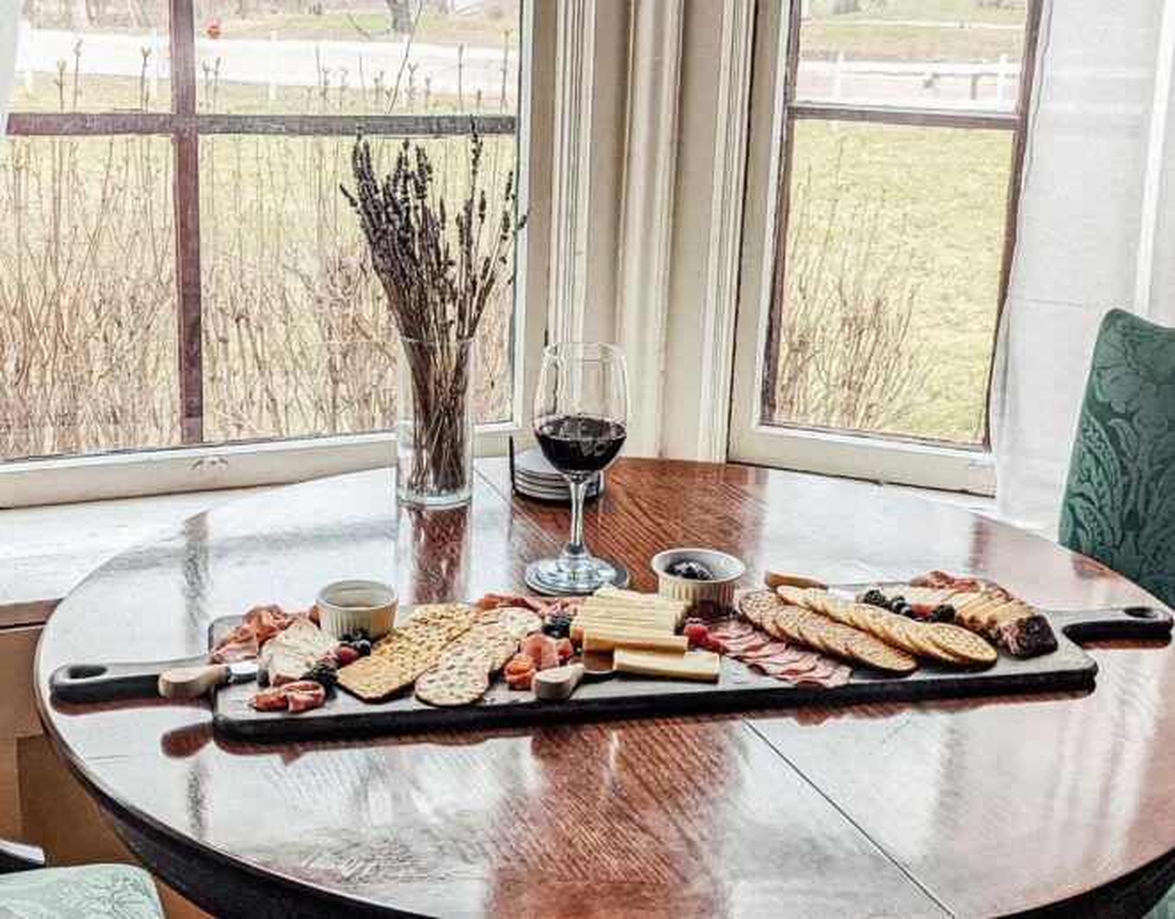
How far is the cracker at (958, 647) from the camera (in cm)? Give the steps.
Endpoints: (927, 623), (995, 663)
Actual size ≈ 7.9 cm
Size in pixels = √((995 - 927)² + (663 - 623)²) = 79 px
Focal length ≈ 1570 px
Depth = focal length × actual size / size in pixels = 1570 × 7.9 / 79 = 157.0 cm
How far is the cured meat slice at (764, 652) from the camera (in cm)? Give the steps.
Endpoints: (734, 655), (786, 648)
Actual size ≈ 5.3 cm
Size in pixels = √((786 - 734)² + (655 - 648)²) = 52 px
Depth = focal length × actual size / size in pixels = 1570 × 5.3 / 52 = 160.0 cm
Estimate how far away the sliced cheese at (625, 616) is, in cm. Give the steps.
Endpoints: (575, 613), (677, 618)
Actual size ≈ 10.4 cm
Size in pixels = √((677 - 575)² + (618 - 613)²) = 102 px
Depth = focal length × actual size / size in pixels = 1570 × 10.4 / 102 = 160.1 cm
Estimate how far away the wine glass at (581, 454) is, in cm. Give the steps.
Endpoints: (584, 341), (571, 594)
Actual size ≈ 28.0 cm
Size in pixels = √((584 - 571)² + (594 - 341)²) = 253 px
Depth = focal length × actual size / size in pixels = 1570 × 28.0 / 253 = 173.8 cm
